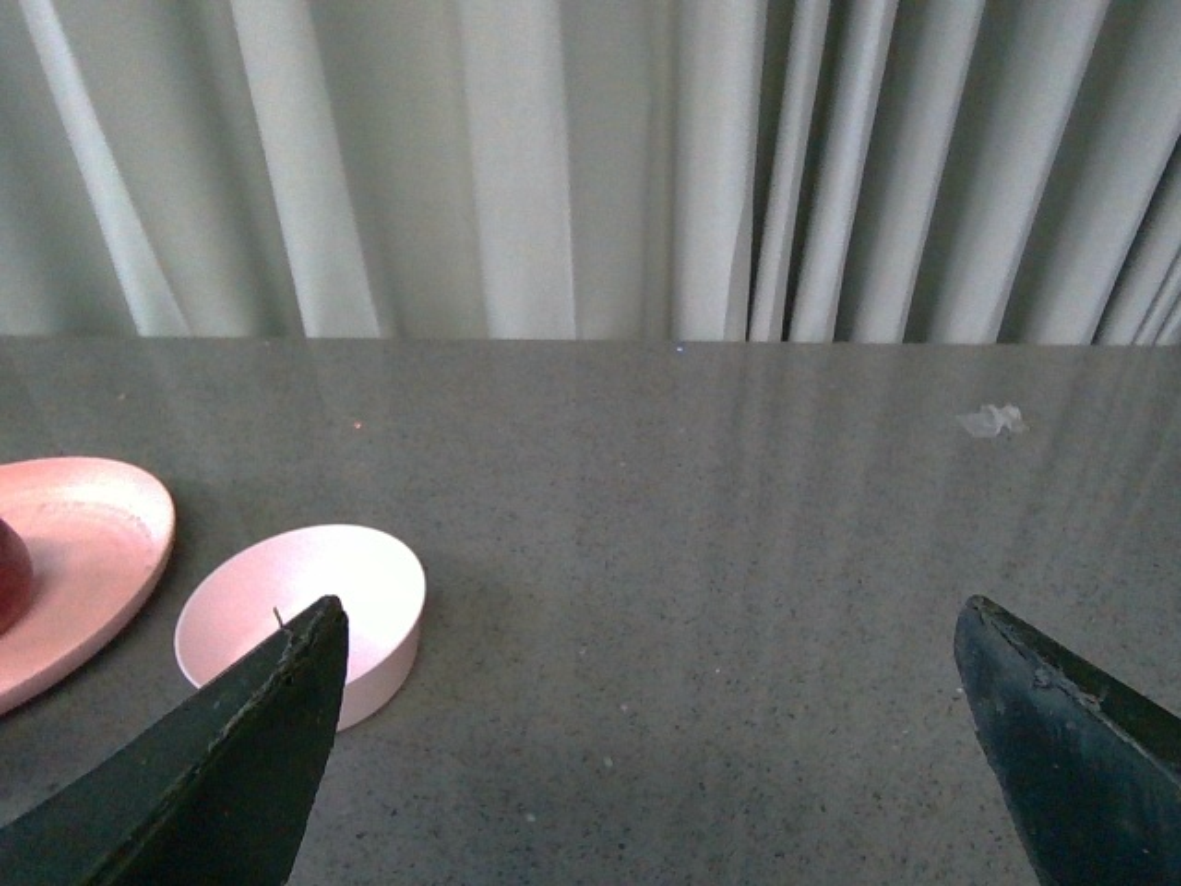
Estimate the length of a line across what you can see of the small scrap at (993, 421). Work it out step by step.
True size ≈ 5.1 cm
Edge pixels: (958, 421), (1023, 421)
Size in the image = 1023 − 958 = 65 px
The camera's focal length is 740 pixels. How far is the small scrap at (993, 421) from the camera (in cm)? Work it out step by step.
Depth = focal length × true size / size in the image = 740 × 5.1 / 65 = 58.1 cm
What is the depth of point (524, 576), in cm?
43.9
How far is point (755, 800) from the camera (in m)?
0.319
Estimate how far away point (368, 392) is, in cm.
64.2
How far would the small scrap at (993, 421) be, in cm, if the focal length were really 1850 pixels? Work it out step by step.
Depth = focal length × true size / size in the image = 1850 × 5.1 / 65 = 145.2 cm
